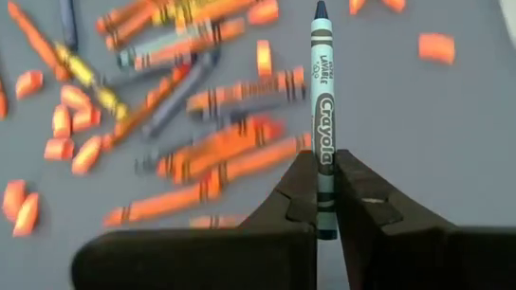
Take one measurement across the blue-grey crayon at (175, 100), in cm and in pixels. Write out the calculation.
True size ≈ 9.0 cm
Opposite edges: (146, 138), (218, 47)
Apparent size = sqrt((218 - 146)^2 + (138 - 47)^2) = 116 px
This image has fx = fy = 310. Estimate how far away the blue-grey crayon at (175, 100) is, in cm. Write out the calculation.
Depth = focal length * true size / apparent size = 310 * 9.0 / 116 = 24.1 cm
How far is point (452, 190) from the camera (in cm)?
21.5
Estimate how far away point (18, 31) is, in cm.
26.2
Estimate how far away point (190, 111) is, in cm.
23.8
